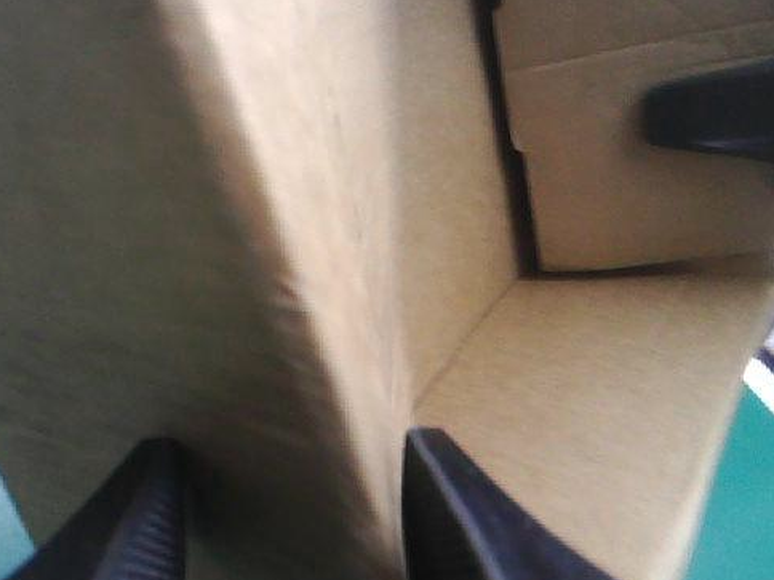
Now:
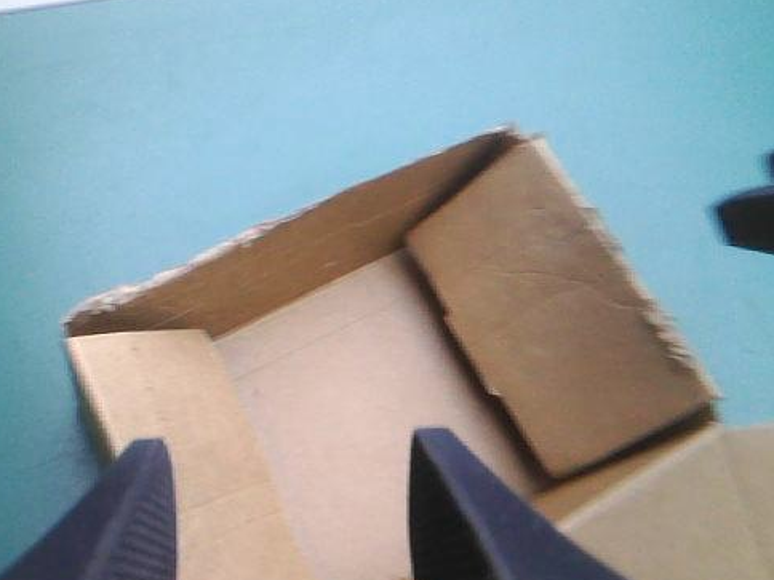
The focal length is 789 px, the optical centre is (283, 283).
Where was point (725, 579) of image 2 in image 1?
hidden
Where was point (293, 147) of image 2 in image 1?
hidden
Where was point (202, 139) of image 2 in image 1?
out of view
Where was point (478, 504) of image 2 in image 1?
on the gripper
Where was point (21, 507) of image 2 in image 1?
out of view
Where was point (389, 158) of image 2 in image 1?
hidden
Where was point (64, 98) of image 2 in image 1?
out of view
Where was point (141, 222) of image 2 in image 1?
out of view
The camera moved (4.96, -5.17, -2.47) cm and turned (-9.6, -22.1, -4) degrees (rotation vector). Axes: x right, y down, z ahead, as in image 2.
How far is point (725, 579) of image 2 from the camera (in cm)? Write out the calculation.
Same point in image 1: hidden, so can't triangulate
Estimated depth ≈ 36.5 cm
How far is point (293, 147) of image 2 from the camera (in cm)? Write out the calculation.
Same point in image 1: hidden, so can't triangulate
Estimated depth ≈ 57.1 cm
